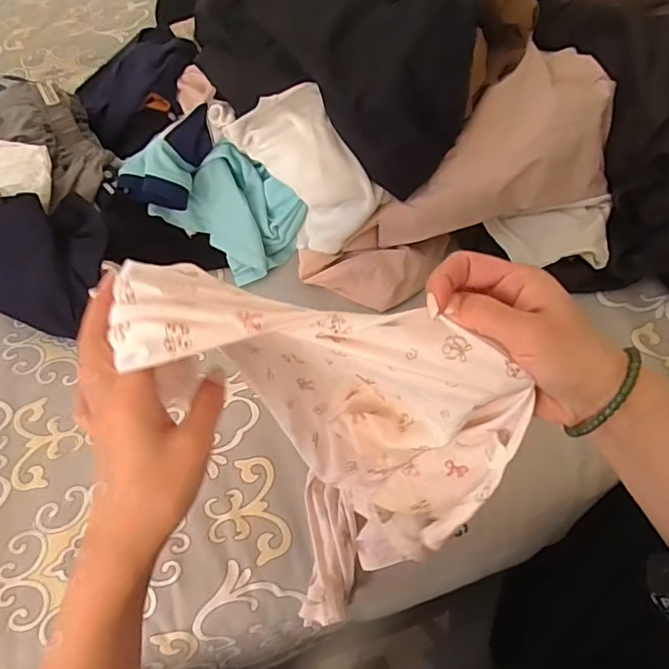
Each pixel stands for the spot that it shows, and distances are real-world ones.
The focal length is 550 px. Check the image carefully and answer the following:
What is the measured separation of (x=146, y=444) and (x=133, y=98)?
2.055 ft

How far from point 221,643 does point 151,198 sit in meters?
0.49

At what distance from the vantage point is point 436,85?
0.56 meters

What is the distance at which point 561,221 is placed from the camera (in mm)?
675

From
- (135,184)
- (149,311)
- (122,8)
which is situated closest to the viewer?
(149,311)

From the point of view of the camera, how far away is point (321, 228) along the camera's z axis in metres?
0.68

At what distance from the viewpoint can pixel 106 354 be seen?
33.7 centimetres

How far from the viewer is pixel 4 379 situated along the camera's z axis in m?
0.64

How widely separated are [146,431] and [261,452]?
28.3 centimetres

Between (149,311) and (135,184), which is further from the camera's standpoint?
(135,184)

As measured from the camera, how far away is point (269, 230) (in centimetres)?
70.0

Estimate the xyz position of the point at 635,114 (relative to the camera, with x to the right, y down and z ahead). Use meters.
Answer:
(0.350, -0.256, 0.639)

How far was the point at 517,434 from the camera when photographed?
33.5 centimetres

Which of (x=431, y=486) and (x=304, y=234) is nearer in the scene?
(x=431, y=486)

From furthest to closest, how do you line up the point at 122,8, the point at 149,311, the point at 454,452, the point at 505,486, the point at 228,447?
1. the point at 122,8
2. the point at 228,447
3. the point at 505,486
4. the point at 454,452
5. the point at 149,311

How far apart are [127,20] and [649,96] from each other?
0.87m

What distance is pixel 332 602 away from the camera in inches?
19.70

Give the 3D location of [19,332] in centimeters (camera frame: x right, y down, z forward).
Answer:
(-38.7, -0.2, 67.5)

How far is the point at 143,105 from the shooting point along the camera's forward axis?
773 millimetres

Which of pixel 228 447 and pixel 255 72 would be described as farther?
pixel 255 72

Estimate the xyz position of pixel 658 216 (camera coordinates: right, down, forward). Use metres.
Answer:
(0.371, -0.135, 0.630)

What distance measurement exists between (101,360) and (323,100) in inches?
17.52

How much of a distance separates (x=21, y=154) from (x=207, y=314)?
501 mm
